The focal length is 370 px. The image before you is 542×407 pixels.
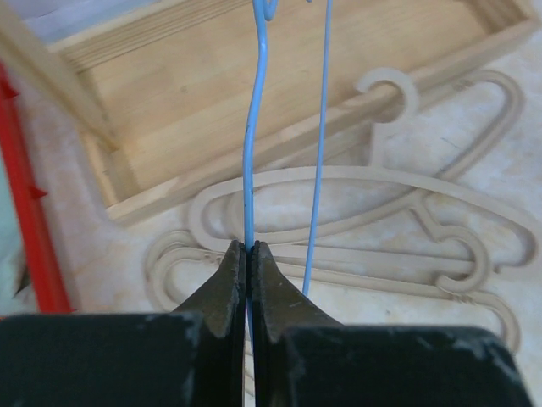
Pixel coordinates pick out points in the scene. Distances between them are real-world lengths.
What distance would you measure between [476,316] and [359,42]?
0.373m

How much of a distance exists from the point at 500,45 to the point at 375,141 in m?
0.204

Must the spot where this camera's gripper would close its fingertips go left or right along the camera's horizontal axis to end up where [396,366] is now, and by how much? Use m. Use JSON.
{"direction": "right", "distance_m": 0.019}

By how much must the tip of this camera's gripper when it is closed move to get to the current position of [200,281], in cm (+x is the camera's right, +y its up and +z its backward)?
(-7.5, -7.1, -27.4)

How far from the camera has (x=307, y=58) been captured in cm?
49.0

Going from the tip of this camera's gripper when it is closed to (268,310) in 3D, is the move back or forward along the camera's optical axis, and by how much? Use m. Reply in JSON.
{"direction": "back", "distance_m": 0.069}

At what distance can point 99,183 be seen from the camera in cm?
38.9

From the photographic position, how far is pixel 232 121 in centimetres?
46.4

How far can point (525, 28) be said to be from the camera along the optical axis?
0.459 meters

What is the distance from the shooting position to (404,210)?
45.6 cm

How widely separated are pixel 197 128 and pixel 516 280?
1.391ft

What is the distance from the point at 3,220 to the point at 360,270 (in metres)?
0.413

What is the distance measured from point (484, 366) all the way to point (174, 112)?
18.58 inches

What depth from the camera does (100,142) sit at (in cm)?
41.4

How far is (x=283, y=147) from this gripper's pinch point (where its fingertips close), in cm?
29.5

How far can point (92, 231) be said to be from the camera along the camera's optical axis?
427 mm

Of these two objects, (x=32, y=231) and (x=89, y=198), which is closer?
(x=32, y=231)

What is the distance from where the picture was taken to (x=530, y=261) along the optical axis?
0.449 m

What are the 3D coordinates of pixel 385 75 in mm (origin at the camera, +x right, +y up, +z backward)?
(131, 148, -427)

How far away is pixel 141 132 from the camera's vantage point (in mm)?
454

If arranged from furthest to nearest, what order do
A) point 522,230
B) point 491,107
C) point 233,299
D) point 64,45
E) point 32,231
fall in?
point 491,107
point 522,230
point 64,45
point 32,231
point 233,299

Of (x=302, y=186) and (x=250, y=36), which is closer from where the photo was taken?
(x=302, y=186)

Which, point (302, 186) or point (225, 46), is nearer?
point (302, 186)

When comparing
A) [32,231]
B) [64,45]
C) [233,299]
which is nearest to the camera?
[233,299]

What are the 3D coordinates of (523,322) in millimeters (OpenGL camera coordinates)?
(290, -137, -433)

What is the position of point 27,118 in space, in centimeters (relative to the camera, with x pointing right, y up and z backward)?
(-31.8, 11.1, -45.6)

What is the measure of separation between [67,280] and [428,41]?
556mm
